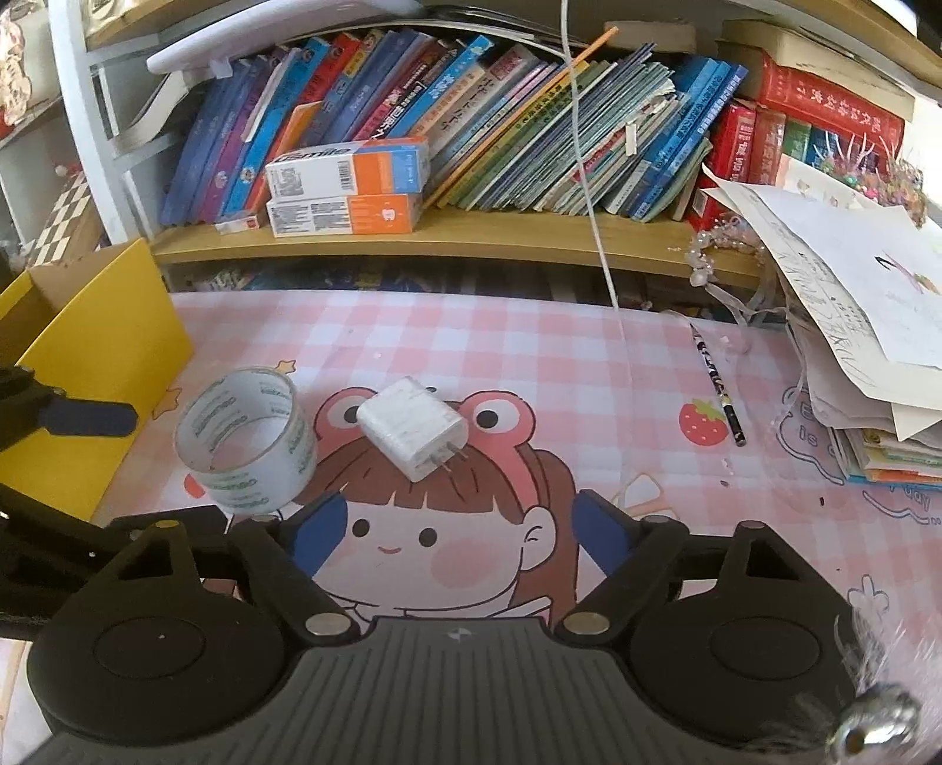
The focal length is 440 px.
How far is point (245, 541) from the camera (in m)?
0.08
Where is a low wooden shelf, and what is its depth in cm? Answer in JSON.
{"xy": [448, 245], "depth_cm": 36.3}
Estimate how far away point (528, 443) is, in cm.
25.9
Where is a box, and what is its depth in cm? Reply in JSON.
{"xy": [100, 348], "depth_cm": 23.5}
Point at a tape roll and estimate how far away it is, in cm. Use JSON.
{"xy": [248, 439], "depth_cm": 27.0}
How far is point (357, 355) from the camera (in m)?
0.32
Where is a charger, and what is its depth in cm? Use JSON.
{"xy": [413, 428], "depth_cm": 23.7}
